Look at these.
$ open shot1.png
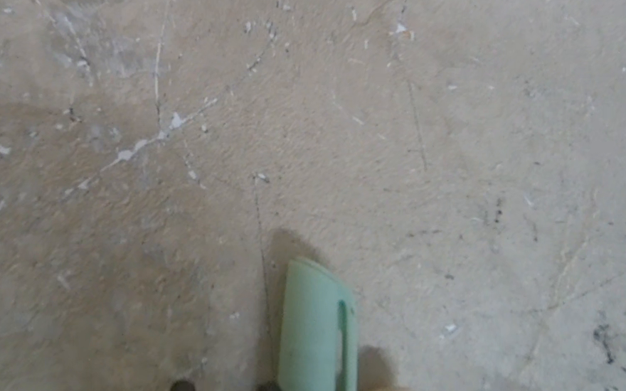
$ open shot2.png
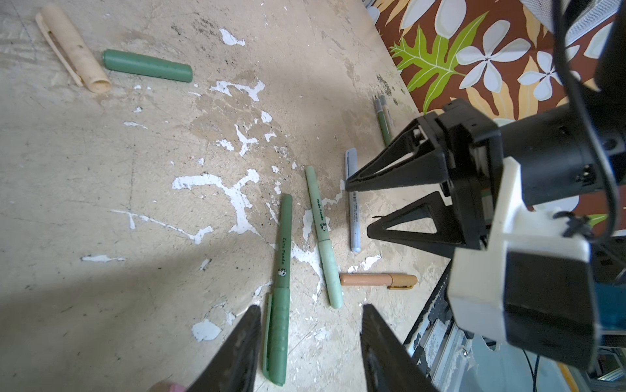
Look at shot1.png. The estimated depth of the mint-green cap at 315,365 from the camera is 0.114 meters.
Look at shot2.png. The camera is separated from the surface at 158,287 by 0.135 meters.
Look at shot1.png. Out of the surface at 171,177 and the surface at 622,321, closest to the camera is the surface at 171,177.
